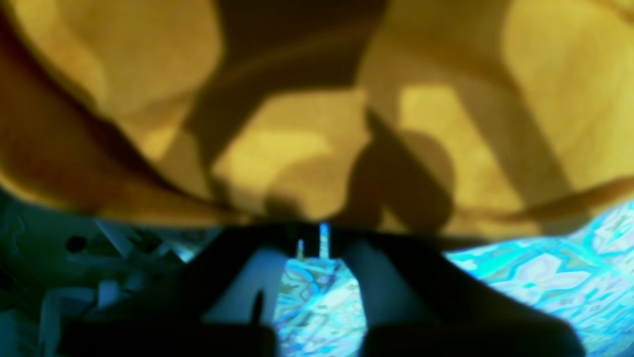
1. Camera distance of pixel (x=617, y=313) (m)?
0.226 meters.
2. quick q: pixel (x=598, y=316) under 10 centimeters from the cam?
No.
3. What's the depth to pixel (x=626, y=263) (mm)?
176 millimeters.
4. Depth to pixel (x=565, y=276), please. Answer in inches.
7.3 inches.
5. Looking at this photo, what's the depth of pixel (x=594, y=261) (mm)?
173 millimeters.
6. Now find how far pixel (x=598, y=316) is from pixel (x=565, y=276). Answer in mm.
96 millimeters.
